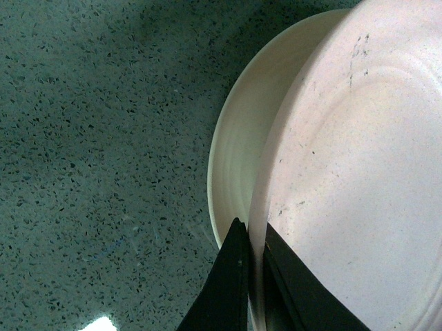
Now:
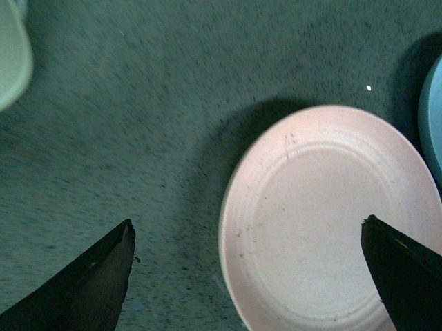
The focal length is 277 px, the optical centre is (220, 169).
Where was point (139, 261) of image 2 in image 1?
[102, 209]
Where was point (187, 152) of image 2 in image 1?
[165, 64]
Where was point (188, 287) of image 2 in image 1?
[167, 241]
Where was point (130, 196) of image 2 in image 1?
[86, 124]
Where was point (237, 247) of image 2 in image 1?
[231, 193]
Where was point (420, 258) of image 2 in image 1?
on the gripper
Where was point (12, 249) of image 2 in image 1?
out of view
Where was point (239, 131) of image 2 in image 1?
[237, 39]
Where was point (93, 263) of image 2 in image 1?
on the gripper
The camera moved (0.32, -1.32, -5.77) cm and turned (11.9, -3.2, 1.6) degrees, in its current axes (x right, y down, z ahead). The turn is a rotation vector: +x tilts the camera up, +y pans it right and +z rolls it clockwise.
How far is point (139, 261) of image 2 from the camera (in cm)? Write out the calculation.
Match in image 1: (102, 209)
Lens distortion: small
With the camera's turn undone = (102, 209) rotated by (-11.9, 3.2, -1.6) degrees = (116, 272)
Shift in x = 116 − 139 = -23 px
Pixels from centre = 116 − 220 = -104 px
Depth = (focal length × move right − pixels from centre × move ahead) ÷ shift = (277 × 0.32 − (-104) × (-5.77)) ÷ (-23) = (88.64 − 600.08) ÷ (-23) = -511.44 ÷ (-23) = 22.2 cm
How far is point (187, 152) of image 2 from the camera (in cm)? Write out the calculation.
Match in image 1: (165, 64)
Lens distortion: small
With the camera's turn undone = (165, 64) rotated by (-11.9, 3.2, -1.6) degrees = (181, 128)
Shift in y = 128 − 152 = -24 px
Pixels from centre = 128 − 169 = -41 px
Depth = (focal length × move down − pixels from centre × move ahead) ÷ shift = (277 × (-1.32) − (-41) × (-5.77)) ÷ (-24) = (-365.64 − 236.57) ÷ (-24) = -602.21 ÷ (-24) = 25.1 cm
